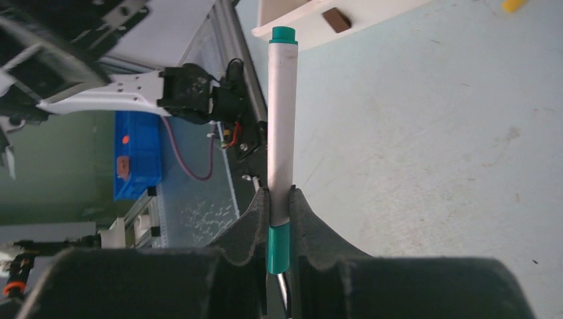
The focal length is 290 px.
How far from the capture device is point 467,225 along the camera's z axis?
269mm

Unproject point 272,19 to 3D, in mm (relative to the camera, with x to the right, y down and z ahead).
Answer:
(-17, -206, 420)

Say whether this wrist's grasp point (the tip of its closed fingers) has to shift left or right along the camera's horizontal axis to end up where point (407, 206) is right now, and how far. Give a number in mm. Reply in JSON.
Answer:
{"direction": "right", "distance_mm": 137}

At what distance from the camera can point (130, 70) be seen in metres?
0.758

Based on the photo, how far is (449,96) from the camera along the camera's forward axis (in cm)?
29.0

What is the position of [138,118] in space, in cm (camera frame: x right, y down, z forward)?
(-43.2, -12.2, 84.5)

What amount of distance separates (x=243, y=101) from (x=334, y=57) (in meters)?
0.204

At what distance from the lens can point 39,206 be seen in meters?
1.730

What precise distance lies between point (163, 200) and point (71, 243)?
438mm

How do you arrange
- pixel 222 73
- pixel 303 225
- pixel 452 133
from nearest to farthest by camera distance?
pixel 303 225, pixel 452 133, pixel 222 73

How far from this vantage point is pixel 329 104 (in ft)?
1.326

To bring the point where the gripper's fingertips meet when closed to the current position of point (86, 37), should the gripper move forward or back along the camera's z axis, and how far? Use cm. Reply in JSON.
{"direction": "forward", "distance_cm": 2.2}

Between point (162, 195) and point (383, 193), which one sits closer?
point (383, 193)

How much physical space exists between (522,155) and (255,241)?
0.270 meters

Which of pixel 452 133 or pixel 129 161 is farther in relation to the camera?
pixel 129 161

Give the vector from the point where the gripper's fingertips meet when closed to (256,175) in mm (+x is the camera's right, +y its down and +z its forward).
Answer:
(-47, 12, 358)

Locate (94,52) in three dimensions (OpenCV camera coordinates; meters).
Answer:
(-0.118, -0.067, 0.177)

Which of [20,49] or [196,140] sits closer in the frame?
[20,49]

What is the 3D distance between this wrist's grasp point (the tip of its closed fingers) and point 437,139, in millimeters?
220

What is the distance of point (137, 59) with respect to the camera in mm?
758

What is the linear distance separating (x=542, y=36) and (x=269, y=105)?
0.864 feet

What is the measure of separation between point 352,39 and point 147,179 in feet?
2.201

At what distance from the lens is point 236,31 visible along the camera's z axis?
60.1 cm

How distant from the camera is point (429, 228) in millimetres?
294

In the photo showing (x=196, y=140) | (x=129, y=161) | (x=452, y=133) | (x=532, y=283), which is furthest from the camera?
(x=129, y=161)

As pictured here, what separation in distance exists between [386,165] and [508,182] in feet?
0.384

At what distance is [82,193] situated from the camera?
180.0 cm
